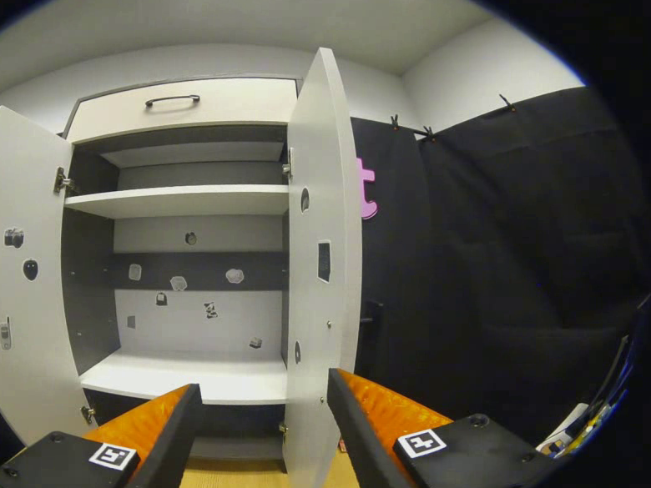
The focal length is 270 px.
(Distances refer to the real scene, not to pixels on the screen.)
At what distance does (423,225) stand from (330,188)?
43.06 inches

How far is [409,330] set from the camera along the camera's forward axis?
116.6cm

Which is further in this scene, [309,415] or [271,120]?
[271,120]

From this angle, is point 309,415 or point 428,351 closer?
point 309,415

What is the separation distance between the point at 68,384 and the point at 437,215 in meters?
1.606

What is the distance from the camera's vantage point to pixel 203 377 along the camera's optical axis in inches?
21.75

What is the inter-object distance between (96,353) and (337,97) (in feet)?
2.868

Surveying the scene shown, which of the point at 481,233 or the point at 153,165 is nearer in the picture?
the point at 153,165

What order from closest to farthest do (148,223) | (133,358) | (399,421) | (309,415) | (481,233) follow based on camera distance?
(399,421)
(309,415)
(133,358)
(148,223)
(481,233)

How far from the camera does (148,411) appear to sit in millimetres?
77

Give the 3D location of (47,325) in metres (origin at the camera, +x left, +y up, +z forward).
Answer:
(0.565, -0.183, 0.300)

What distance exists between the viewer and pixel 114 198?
0.426m

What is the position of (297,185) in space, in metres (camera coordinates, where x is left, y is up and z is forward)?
(0.044, 0.112, 0.443)

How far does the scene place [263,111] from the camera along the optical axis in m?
0.509

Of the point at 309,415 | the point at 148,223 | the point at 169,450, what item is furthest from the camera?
the point at 148,223

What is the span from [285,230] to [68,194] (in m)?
0.599

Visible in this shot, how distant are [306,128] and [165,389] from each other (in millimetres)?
681

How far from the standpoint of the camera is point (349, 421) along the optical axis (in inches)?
3.52

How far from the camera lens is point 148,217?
28.35 inches

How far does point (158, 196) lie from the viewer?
456mm

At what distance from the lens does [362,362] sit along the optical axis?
1.086m

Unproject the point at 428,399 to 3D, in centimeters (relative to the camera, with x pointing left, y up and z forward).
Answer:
(-60.7, -87.3, 110.6)

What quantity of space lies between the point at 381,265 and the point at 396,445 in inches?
43.83
